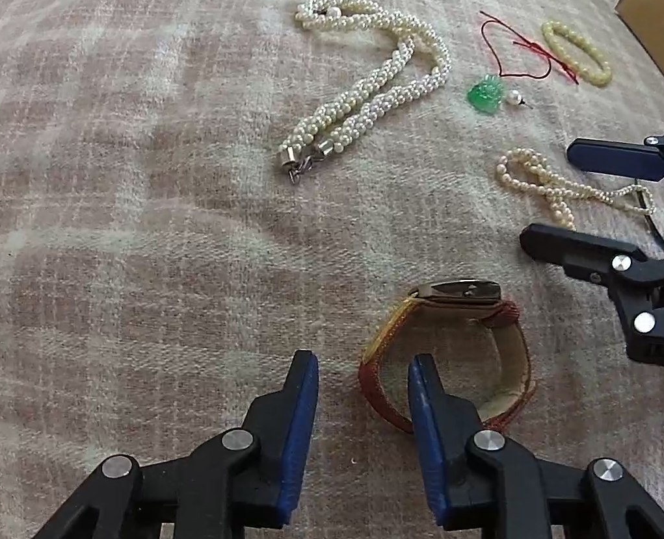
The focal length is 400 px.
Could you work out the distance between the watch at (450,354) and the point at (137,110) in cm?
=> ~16.0 cm
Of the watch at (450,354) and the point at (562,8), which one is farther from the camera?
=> The point at (562,8) lies farther out.
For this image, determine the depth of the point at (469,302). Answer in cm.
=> 12.4 cm, roughly.
